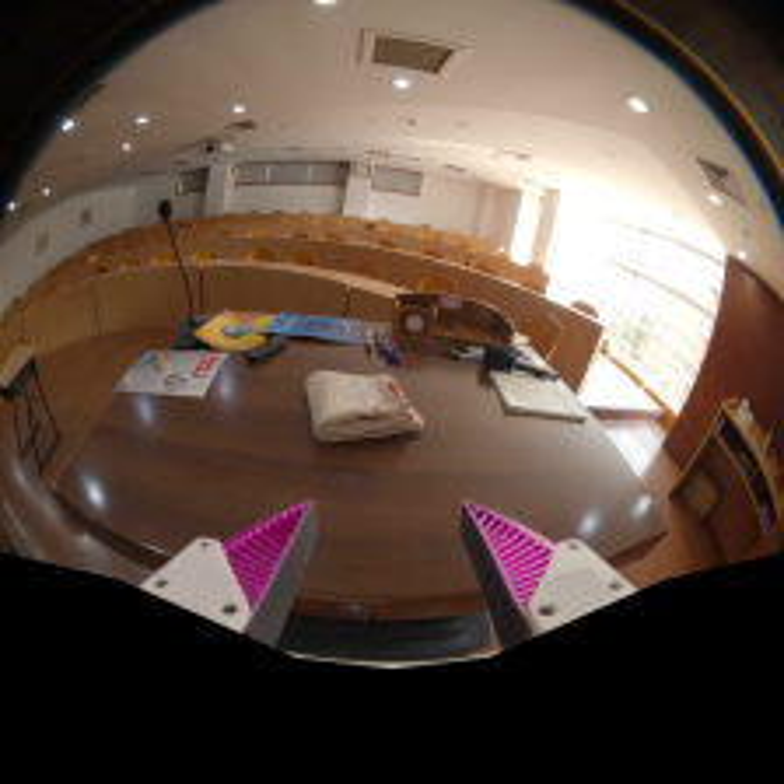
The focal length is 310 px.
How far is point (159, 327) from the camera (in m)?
2.608
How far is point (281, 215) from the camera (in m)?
5.169
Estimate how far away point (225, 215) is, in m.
5.155
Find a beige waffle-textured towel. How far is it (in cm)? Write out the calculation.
Pixel: (344, 407)
Edge pixels: (313, 406), (411, 406)
Size in the image = 411 - 313 = 98 px
True size ≈ 17.4 cm
Distance from the camera = focal length · true size / size in the image = 310 · 17.4 / 98 = 55.0 cm
